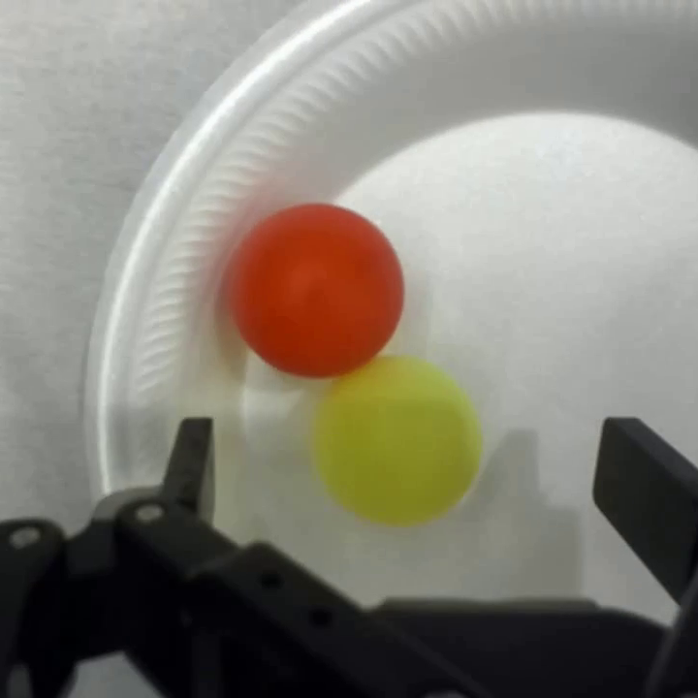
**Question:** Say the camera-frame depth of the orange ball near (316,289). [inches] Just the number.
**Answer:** 6.0

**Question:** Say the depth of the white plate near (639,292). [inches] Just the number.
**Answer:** 7.1

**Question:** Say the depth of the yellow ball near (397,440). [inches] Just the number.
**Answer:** 6.6

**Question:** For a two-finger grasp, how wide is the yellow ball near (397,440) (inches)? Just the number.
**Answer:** 1.6

